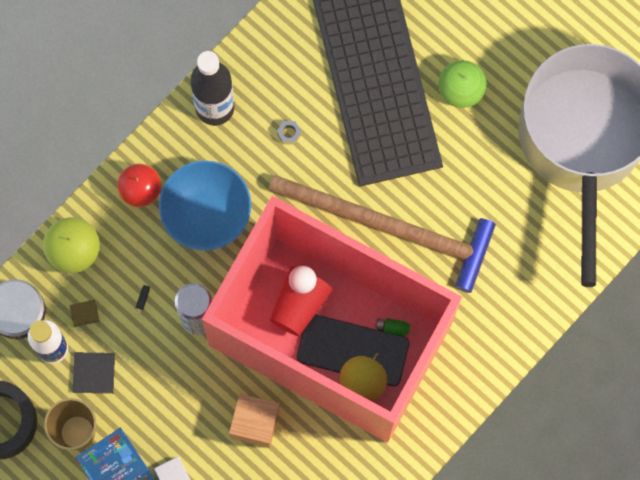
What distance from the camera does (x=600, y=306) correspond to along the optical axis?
4.08m

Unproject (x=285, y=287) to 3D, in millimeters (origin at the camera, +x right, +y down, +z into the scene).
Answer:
(-50, 69, 3108)

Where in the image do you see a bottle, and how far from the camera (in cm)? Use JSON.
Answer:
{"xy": [47, 341], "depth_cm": 301.7}

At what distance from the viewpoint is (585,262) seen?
3036 millimetres

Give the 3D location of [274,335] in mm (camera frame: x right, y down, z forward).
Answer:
(-67, 141, 3147)

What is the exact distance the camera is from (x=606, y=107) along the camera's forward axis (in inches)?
126.96

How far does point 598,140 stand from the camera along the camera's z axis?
3.21 metres

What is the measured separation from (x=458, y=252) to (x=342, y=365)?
0.788 feet

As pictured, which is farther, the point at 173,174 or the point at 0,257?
the point at 0,257

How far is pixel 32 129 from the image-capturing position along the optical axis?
4.15 meters

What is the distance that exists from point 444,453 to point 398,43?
0.62m

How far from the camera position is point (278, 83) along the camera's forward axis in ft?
10.61

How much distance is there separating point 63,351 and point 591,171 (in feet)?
2.73

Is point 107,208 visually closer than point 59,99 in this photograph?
Yes

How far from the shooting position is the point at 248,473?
3.11 meters

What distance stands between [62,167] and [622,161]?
1.33 metres

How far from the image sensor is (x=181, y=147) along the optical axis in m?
3.21

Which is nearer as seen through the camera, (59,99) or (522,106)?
(522,106)
